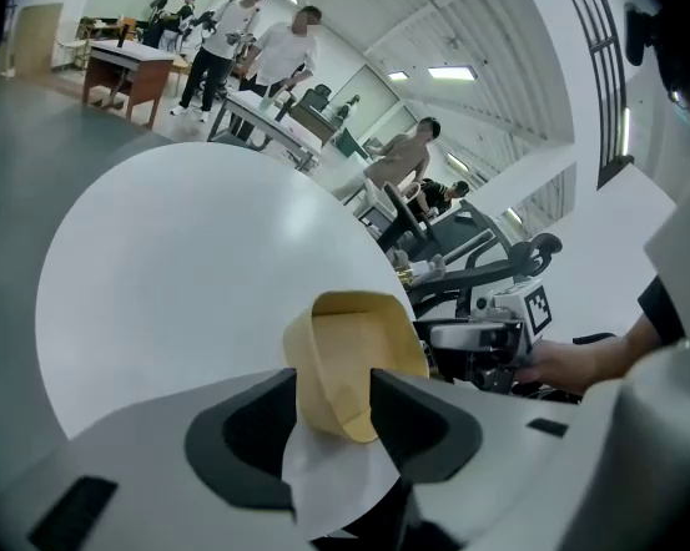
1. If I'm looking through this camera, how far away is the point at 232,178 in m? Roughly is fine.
Approximately 0.21 m.
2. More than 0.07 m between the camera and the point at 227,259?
Yes.
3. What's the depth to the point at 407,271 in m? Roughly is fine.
Approximately 0.80 m.
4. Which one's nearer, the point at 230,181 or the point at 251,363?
The point at 251,363.
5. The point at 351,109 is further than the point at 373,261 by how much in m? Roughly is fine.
Approximately 3.85 m.
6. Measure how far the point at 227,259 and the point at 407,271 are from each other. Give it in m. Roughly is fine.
Approximately 0.74 m.
